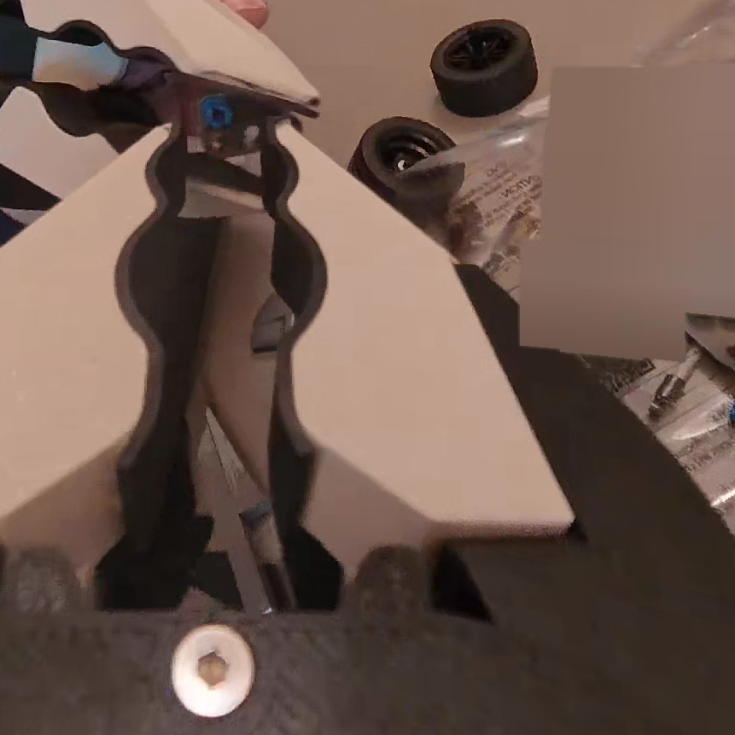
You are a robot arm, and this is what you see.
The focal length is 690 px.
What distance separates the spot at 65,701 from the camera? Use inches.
Approximately 2.0in.
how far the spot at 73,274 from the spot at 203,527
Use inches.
The distance is about 7.2in.
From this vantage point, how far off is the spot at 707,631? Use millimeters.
Approximately 70mm.
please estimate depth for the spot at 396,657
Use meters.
The spot at 396,657 sits about 0.058m away.
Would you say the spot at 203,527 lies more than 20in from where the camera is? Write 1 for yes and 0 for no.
0
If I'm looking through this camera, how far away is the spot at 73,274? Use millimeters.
Estimated at 85mm.
